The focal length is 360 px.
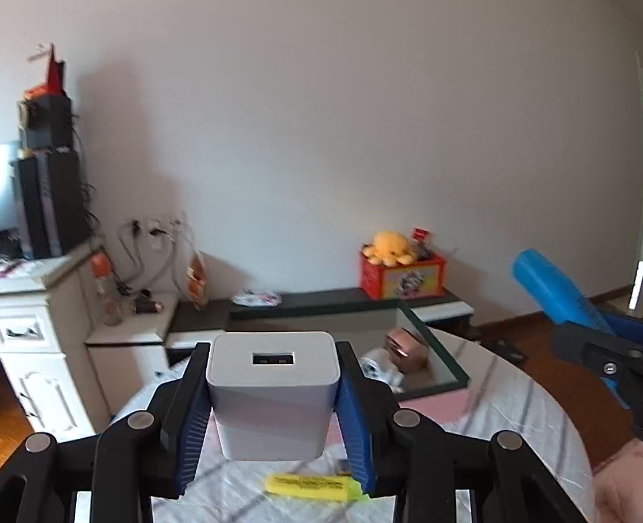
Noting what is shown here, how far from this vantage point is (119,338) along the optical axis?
3.474ft

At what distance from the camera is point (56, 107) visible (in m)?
0.913

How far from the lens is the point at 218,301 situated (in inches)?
56.93

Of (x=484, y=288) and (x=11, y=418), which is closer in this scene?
(x=11, y=418)

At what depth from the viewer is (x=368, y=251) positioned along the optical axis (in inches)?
57.30

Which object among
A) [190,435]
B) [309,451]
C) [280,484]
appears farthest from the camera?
[280,484]

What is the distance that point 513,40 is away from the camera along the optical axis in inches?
58.10

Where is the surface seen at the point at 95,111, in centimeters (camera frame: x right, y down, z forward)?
(-90.5, -62.8, 114.3)

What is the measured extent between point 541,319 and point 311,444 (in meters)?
2.439

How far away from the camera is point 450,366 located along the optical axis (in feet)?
1.319

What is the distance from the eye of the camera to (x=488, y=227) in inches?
67.15

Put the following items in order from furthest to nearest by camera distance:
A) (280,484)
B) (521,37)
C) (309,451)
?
1. (521,37)
2. (280,484)
3. (309,451)

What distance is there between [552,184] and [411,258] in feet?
3.825

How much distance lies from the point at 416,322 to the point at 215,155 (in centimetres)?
110.9

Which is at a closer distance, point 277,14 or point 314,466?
point 314,466

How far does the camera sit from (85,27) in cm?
101.9

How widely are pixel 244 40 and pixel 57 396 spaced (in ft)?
5.000

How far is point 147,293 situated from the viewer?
132.9 cm

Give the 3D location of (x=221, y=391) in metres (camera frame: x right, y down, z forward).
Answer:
(-0.028, 0.037, 0.094)

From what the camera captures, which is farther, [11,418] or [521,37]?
[521,37]

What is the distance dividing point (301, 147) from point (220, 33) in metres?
0.593

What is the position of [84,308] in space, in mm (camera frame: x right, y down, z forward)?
(-832, 170, 1047)

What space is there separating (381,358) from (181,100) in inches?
49.86
